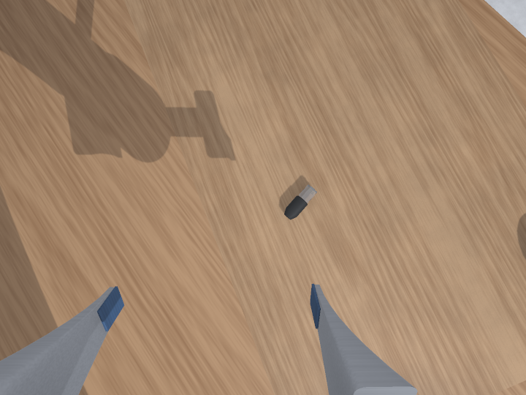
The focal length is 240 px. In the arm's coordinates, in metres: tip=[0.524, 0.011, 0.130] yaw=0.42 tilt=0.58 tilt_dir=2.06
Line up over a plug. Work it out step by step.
Plug: at (299, 202)
Going straight down, the gripper lands at: (240, 267)
Gap right in the picture ≈ 0.059 m
Gap up in the picture ≈ 0.061 m
Picture right, in the arm's axes = (cos(yaw), sin(yaw)) = (cos(0.42), sin(0.42)) = (0.913, 0.408)
Picture up, in the arm's axes = (-sin(yaw), cos(yaw)) = (-0.408, 0.913)
Move = gap right × picture right + gap up × picture up = 0.059 × (0.913, 0.408) + 0.061 × (-0.408, 0.913) = (0.029, 0.080) m
New position = tip + move = (0.524, 0.011) + (0.029, 0.080) = (0.553, 0.091) m
Distance to move = √(0.029² + 0.080²) = 0.085 m
Already lined up (within 0.02 m)? 0.085 ≥ 0.02, so no
